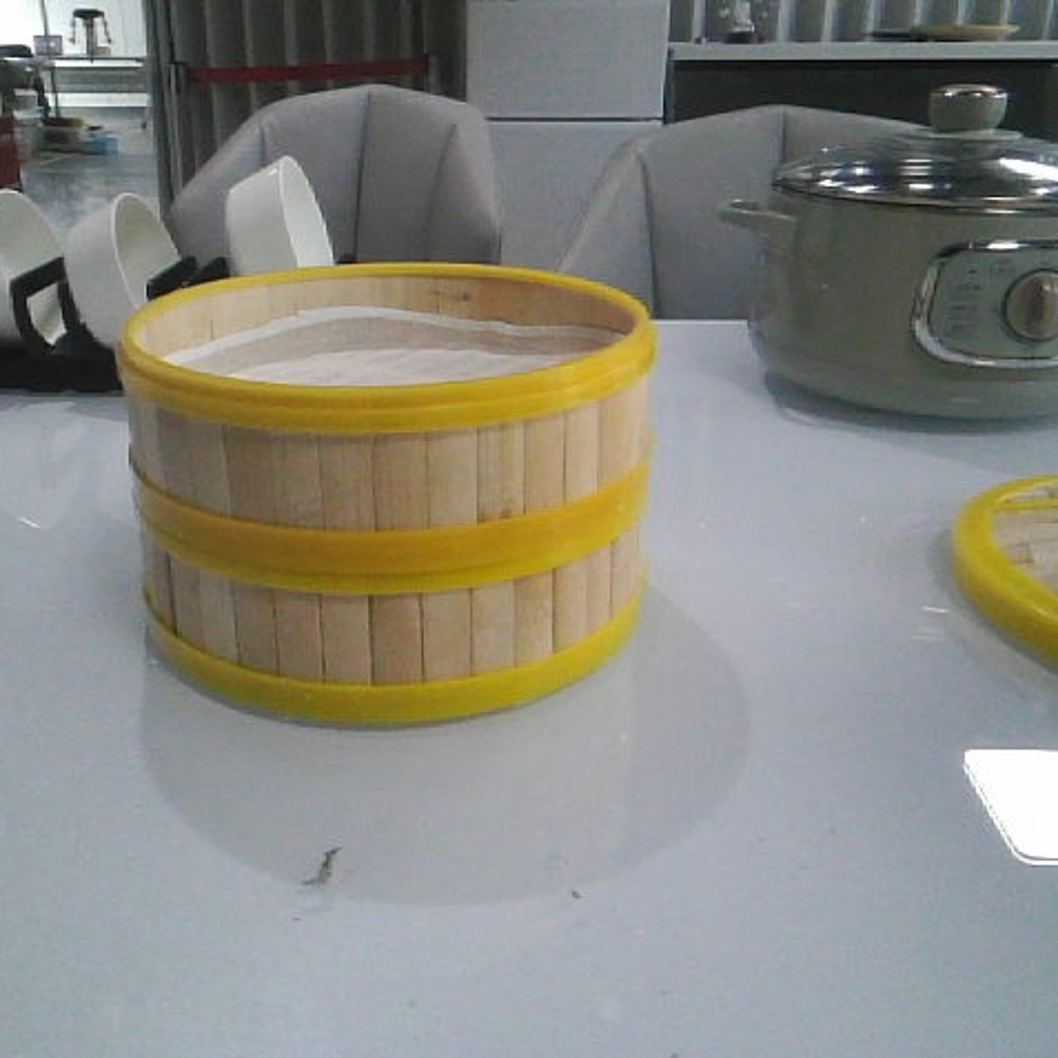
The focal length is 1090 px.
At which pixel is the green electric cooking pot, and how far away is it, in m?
(928, 309), 0.642 m
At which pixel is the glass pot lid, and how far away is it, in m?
(968, 151), 0.698 m
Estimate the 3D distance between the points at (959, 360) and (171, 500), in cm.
47.8
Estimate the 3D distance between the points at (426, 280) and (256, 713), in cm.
24.9
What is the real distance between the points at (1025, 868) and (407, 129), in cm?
141.3
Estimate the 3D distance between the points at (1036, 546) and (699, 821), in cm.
23.0
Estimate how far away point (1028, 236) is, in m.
0.622
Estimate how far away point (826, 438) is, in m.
0.689
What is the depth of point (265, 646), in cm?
39.8
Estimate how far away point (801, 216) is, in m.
0.698
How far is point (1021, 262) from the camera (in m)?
0.622
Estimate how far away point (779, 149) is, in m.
1.113
